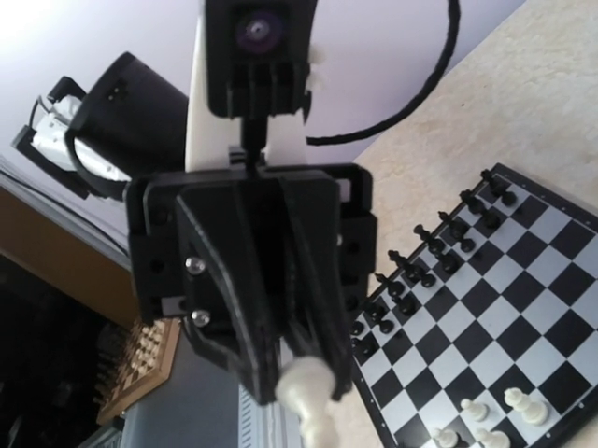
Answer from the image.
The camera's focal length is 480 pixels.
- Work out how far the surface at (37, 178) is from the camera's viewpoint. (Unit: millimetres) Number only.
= 853
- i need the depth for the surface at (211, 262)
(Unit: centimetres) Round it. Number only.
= 14
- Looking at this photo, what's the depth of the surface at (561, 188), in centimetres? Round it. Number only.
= 44
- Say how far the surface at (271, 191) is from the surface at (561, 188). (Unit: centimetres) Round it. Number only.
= 39
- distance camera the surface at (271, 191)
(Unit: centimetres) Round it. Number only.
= 18
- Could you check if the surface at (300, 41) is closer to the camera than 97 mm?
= No.
